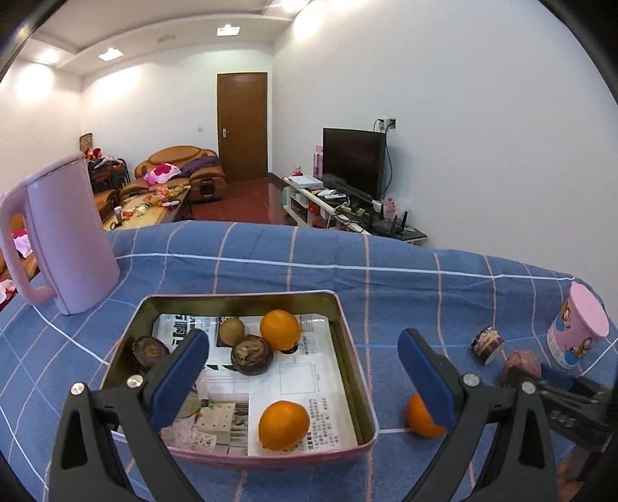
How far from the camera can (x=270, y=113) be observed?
3.56m

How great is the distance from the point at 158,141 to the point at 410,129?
12.336 feet

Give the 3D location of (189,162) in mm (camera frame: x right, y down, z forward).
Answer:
(-1635, -1475, 2924)

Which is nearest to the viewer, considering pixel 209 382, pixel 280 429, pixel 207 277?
pixel 280 429

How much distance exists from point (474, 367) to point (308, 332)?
0.618ft

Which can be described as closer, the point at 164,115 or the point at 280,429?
the point at 280,429

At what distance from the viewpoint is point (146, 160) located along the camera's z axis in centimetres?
292.4

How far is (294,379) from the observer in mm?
191

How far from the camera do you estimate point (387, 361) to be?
0.677 ft

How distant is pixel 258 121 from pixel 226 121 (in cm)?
56.5

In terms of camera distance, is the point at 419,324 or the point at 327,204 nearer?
the point at 419,324

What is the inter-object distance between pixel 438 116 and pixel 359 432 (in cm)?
140.2

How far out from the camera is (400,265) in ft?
0.84

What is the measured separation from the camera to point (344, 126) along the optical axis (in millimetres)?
1778

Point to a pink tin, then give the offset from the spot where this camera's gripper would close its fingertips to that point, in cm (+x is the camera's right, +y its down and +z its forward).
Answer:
(349,347), offset (3.8, 3.2, 4.7)

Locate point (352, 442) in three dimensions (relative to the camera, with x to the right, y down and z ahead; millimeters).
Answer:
(37, 133, 137)

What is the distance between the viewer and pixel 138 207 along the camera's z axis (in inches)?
59.70

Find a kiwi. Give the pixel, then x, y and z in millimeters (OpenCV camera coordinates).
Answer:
(231, 331), at (-66, 62, 208)

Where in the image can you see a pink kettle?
(65, 239)

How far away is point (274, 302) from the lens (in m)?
0.23
